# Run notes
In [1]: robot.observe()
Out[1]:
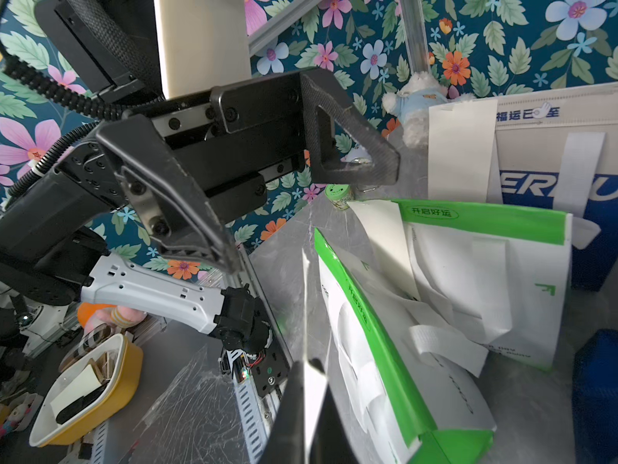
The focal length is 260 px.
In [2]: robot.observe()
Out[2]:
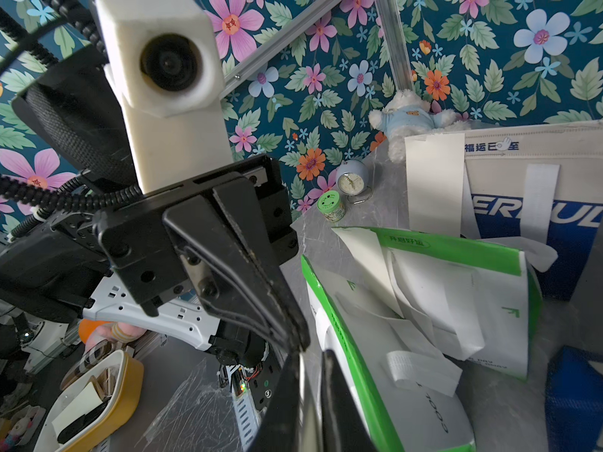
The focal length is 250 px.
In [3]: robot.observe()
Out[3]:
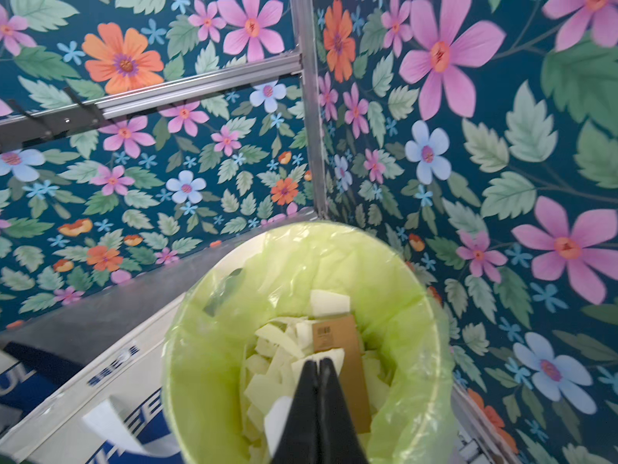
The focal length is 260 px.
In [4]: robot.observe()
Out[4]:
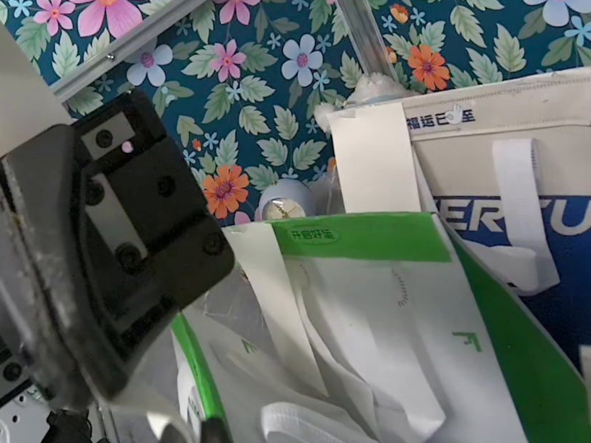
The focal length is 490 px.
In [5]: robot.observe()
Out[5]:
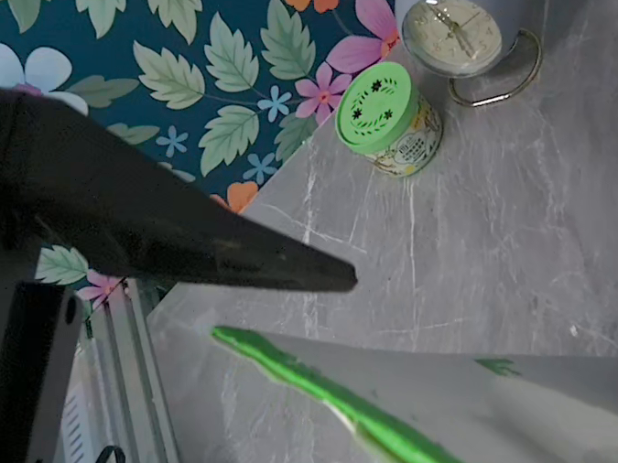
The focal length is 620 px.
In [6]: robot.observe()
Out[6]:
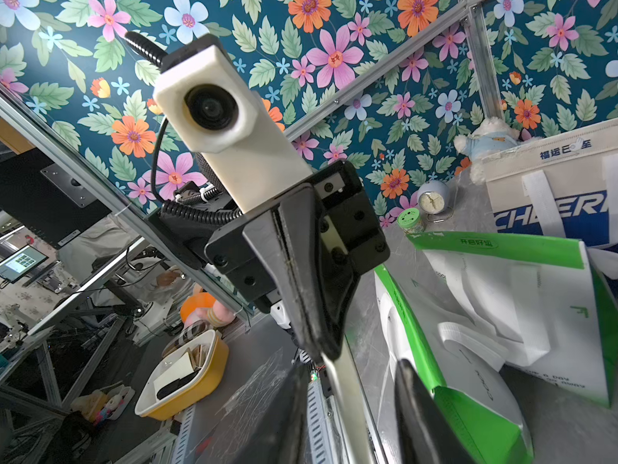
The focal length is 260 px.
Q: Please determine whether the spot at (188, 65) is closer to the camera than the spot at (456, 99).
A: yes
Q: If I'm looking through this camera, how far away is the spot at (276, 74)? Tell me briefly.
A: The camera is 67.7 centimetres from the spot at (276, 74).
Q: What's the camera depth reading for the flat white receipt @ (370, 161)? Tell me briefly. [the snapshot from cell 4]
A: It's about 44.8 centimetres away.
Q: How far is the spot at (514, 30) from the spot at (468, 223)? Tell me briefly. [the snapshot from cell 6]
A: It's about 44.3 centimetres.
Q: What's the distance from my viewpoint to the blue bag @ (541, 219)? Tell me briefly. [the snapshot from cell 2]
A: I'd estimate 28.1 centimetres.
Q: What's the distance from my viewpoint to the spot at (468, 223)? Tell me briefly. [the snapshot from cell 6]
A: Depth: 63.0 centimetres.
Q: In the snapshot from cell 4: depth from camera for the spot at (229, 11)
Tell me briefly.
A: The spot at (229, 11) sits about 80.0 centimetres away.
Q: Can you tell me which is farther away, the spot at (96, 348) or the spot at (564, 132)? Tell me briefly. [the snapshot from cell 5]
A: The spot at (96, 348) is the farther one.
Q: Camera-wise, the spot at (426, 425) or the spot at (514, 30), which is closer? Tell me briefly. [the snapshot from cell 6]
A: The spot at (426, 425).
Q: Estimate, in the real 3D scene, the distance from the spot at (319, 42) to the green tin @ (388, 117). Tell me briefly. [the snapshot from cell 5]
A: I'd say 18.5 centimetres.
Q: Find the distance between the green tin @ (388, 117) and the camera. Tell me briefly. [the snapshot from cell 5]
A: The depth is 44.2 centimetres.
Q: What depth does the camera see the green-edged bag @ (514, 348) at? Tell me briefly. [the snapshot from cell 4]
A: It's about 36.9 centimetres away.
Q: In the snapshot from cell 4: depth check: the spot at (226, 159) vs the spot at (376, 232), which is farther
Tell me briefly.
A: The farther one is the spot at (226, 159).
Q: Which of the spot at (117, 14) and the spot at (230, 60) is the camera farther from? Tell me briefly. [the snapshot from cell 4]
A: I'd go with the spot at (230, 60).
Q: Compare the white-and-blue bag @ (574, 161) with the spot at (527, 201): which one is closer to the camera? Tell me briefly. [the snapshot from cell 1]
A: It looks like the white-and-blue bag @ (574, 161) is nearer.
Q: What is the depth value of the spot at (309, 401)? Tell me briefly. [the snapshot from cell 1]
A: Its depth is about 7.6 centimetres.
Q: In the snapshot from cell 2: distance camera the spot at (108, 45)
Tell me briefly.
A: 8.1 centimetres or so.
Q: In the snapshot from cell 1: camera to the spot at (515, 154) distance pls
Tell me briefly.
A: The spot at (515, 154) sits about 29.9 centimetres away.
